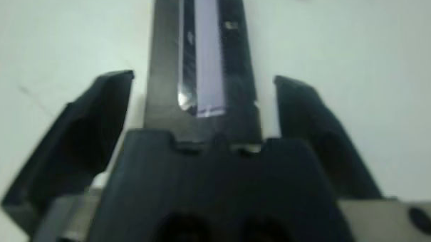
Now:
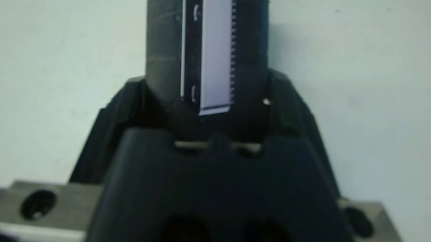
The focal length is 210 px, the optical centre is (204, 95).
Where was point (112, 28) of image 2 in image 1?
out of view
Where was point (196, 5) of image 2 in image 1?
moved
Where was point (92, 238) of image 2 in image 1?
on the gripper
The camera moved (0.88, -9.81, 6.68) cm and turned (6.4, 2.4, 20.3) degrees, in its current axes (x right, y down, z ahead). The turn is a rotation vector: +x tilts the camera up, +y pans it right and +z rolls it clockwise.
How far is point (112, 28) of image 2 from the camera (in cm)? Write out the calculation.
Same point in image 1: out of view, so can't triangulate
Estimated depth ≈ 16.6 cm
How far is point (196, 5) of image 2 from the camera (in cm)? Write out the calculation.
Same point in image 1: it moved, so can't triangulate
Estimated depth ≈ 8.9 cm
